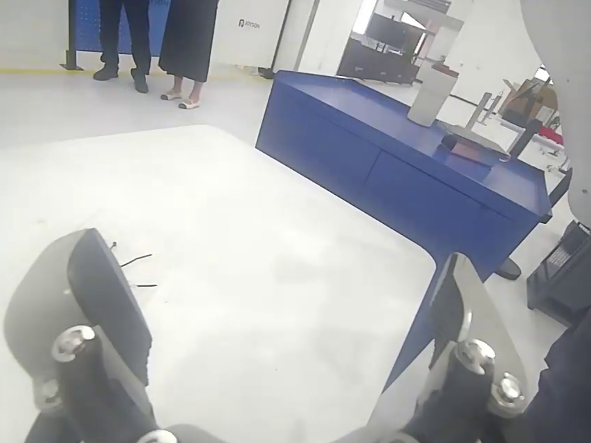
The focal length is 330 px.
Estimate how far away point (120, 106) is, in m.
2.465
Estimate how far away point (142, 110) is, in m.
2.516
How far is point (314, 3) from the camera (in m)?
4.071
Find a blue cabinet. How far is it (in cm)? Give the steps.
Pixel: (392, 166)
Opposite edges: (266, 112), (524, 238)
Size in the image = √((524 - 266)² + (238 - 112)²) = 287 px
True size ≈ 60.7 cm
Distance from the camera = focal length · true size / size in the image = 330 · 60.7 / 287 = 69.8 cm
